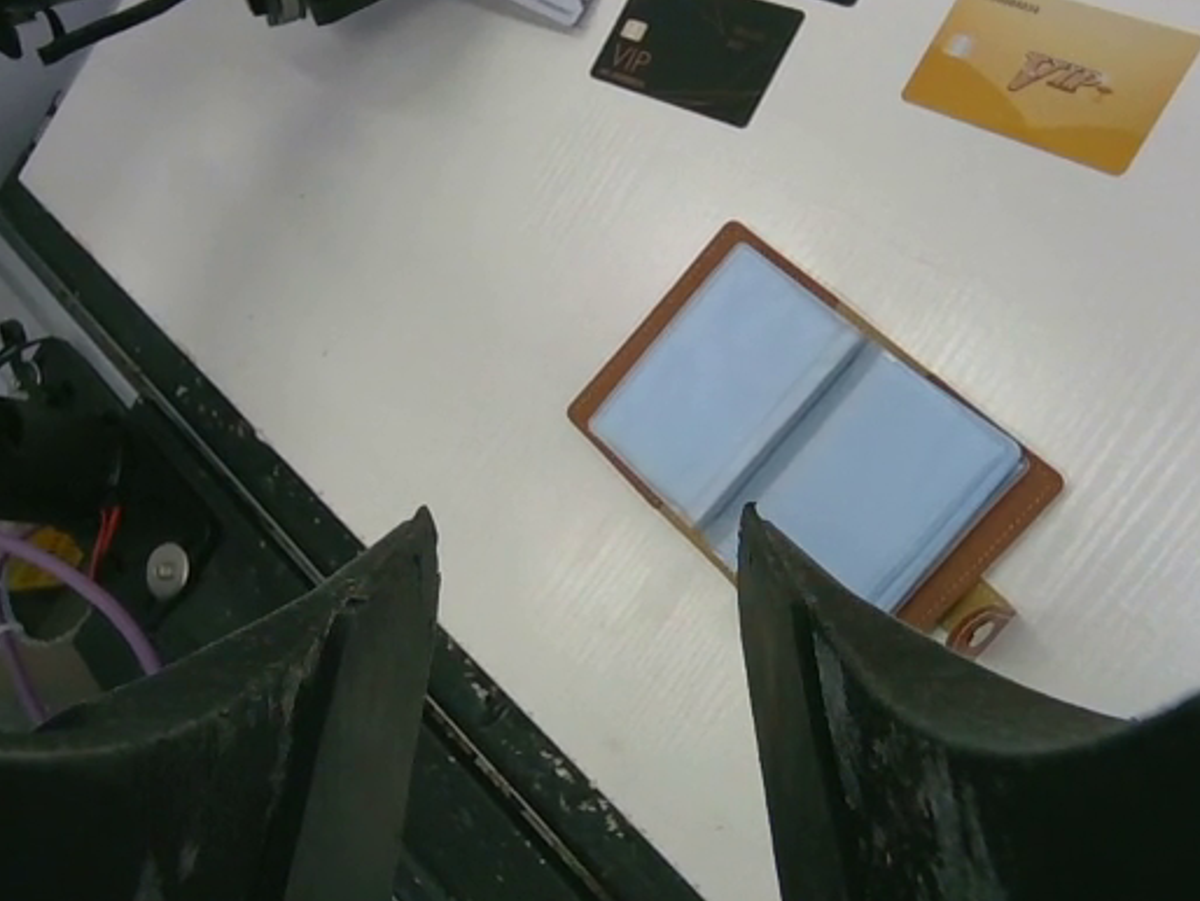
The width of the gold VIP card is 54 millimeters.
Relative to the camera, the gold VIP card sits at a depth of 321 millimeters.
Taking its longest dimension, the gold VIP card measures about 84 millimeters.
